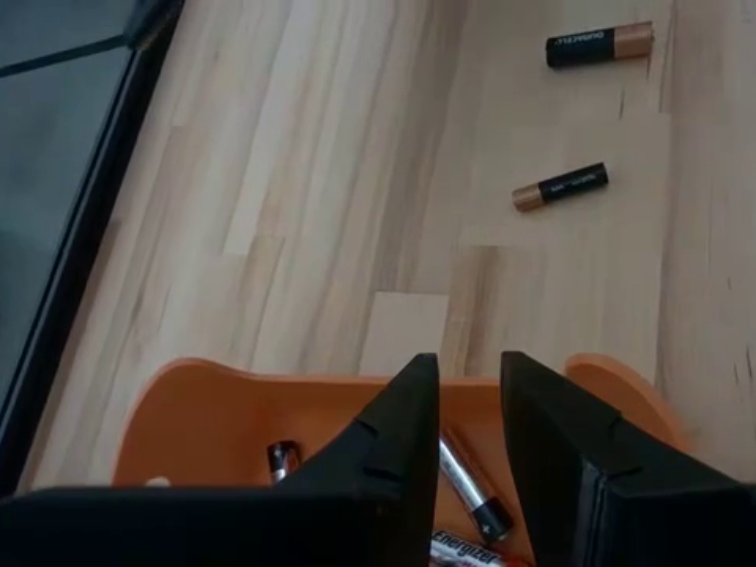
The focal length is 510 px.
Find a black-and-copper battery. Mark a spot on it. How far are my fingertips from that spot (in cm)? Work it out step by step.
Where the fingertips would meet: at (463, 377), depth ~ 11.0 cm
Black-and-copper battery: at (624, 41), depth ~ 23.6 cm
Forward = object depth - fingertip depth = 23.6 - 11.0 = 12.6 cm
Right of the fingertips ~ 8.7 cm
Down from the fingertips ~ -13.4 cm
Total distance = sqrt(forward**2 + right**2 + down**2) = sqrt(12.6**2 + 8.7**2 + (-13.4)**2) = 20.3 cm
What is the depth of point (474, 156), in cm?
26.5
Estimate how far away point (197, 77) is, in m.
0.397
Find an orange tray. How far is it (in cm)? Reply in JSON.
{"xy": [214, 410], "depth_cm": 22.0}
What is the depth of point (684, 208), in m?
0.213
